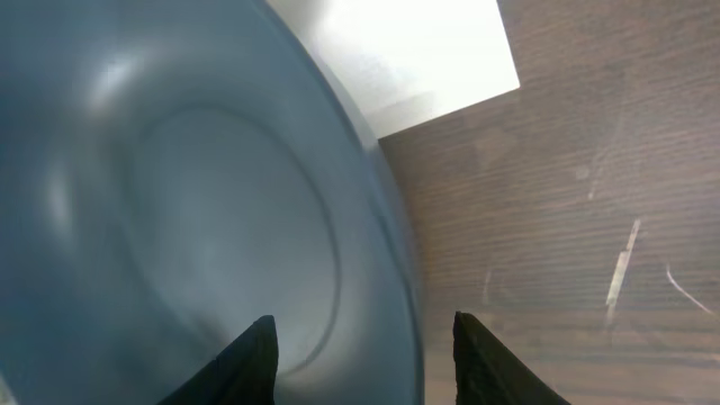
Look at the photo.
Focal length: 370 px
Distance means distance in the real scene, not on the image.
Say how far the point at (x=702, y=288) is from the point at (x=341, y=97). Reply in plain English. The actual distance between the point at (x=702, y=288) and the point at (x=341, y=97) is close to 11.2 centimeters.
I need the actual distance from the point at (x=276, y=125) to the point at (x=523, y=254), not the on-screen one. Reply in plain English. A straight line from the point at (x=276, y=125) to the point at (x=523, y=254) would be 9.5 centimeters long.
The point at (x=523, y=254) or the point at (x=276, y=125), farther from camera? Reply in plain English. Between the point at (x=276, y=125) and the point at (x=523, y=254), the one that lies farther from the camera is the point at (x=276, y=125).
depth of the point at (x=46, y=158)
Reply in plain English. The point at (x=46, y=158) is at a depth of 16.2 centimeters.
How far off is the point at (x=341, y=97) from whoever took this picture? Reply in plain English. From the lens, the point at (x=341, y=97) is about 12.1 centimeters away.
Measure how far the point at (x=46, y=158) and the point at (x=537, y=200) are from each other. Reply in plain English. The estimated distance from the point at (x=537, y=200) to the point at (x=46, y=158) is 20.0 centimeters.
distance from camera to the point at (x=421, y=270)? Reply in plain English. Measured from the camera, the point at (x=421, y=270) is 12.3 centimeters away.
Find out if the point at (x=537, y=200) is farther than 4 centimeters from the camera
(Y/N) Y
